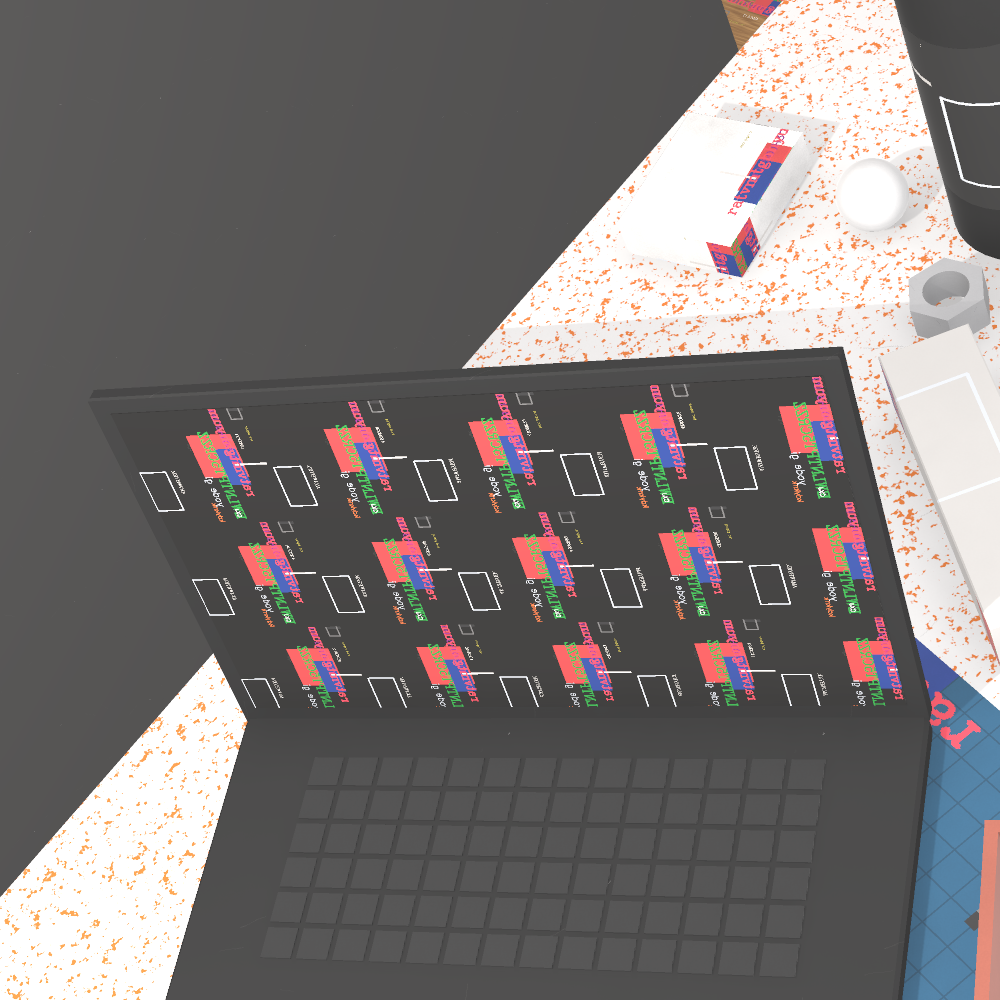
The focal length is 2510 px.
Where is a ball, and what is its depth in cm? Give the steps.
Pixel: (872, 194)
Endpoints: (835, 195), (908, 195)
Size in pixels = 908 - 835 = 73 px
Actual size: about 3.9 cm
Depth = focal length * actual size / size in pixels = 2510 * 3.9 / 73 = 134.1 cm
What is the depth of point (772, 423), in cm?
106.1
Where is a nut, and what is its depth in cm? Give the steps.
Pixel: (945, 286)
Endpoints: (909, 300), (988, 293)
Size in pixels = sqrt((988 - 909)^2 + (300 - 293)^2) = 79 px
Actual size: about 4.1 cm
Depth = focal length * actual size / size in pixels = 2510 * 4.1 / 79 = 130.3 cm
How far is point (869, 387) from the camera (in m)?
1.310
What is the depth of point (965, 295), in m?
1.324
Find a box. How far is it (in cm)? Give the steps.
Pixel: (715, 193)
Endpoints: (672, 261), (757, 124)
Size in pixels = sqrt((757 - 672)^2 + (261 - 124)^2) = 161 px
Actual size: about 9.3 cm
Depth = focal length * actual size / size in pixels = 2510 * 9.3 / 161 = 145.0 cm
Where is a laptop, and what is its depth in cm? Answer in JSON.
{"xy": [545, 680], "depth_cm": 121.2}
